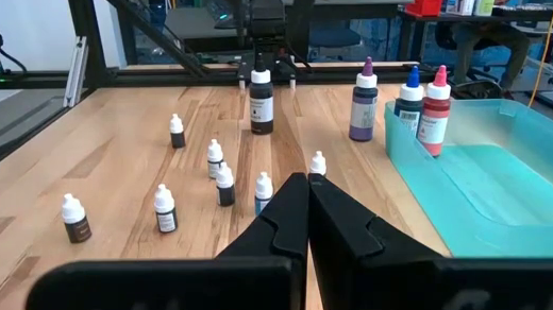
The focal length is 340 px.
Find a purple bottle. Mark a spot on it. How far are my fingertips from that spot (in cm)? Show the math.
Where the fingertips would meet: pixel (309, 186), depth ≈ 10.9 cm
Purple bottle: pixel (364, 98), depth ≈ 47.5 cm
Ahead = object depth - fingertip depth = 47.5 - 10.9 = 36.6 cm
Right of the fingertips ≈ 11.2 cm
Down from the fingertips ≈ -6.0 cm
Distance = √(ahead² + right² + down²) = √(36.6² + 11.2² + (-6.0)²) = 38.7 cm
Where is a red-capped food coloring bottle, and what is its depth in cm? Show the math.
Location: (437, 100)
Edge pixels: (423, 108), (449, 112)
Size in the image = √((449 - 423)² + (112 - 108)²) = 26 px
True size ≈ 3.4 cm
Depth = focal length × true size / size in the image = 340 × 3.4 / 26 = 44.5 cm
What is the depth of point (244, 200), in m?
0.38
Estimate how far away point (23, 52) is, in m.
2.57
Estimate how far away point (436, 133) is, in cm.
44.8
